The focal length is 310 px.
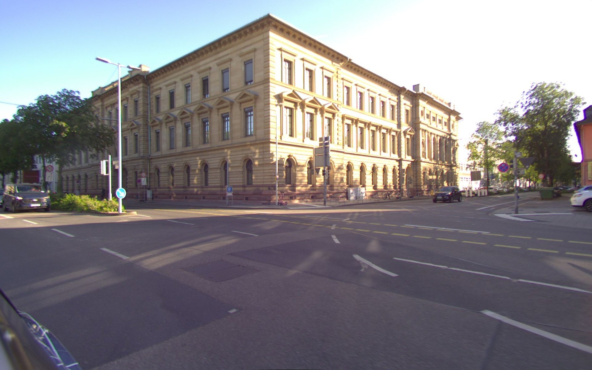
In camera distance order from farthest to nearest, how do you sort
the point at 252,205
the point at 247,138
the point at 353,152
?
1. the point at 353,152
2. the point at 247,138
3. the point at 252,205

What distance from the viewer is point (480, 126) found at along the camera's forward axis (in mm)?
61890

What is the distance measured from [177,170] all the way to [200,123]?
6677mm

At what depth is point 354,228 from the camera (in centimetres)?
1120

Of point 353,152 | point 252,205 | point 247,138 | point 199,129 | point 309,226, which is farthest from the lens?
point 353,152

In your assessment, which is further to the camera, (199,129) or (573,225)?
(199,129)

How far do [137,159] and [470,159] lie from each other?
61.0 meters

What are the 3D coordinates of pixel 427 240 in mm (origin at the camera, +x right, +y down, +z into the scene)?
(3728, 1496, 8410)

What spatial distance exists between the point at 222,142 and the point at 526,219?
84.6ft

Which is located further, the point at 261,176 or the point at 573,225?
the point at 261,176

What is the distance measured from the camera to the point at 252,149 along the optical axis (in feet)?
95.2

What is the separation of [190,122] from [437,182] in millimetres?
44036

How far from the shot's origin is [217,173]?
32.4 metres

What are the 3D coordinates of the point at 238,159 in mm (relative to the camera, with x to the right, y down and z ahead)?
(-5149, -2342, 30152)

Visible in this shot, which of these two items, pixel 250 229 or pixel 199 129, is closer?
pixel 250 229

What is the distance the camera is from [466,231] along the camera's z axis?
394 inches

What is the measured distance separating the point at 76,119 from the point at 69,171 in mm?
45514

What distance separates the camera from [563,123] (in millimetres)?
34412

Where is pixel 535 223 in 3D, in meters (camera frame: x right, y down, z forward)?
(10.58, 1.65, 13.35)

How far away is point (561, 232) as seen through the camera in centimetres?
997

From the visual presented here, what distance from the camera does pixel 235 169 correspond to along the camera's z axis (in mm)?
30468

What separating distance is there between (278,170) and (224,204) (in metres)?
6.29

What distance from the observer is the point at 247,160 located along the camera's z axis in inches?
1183
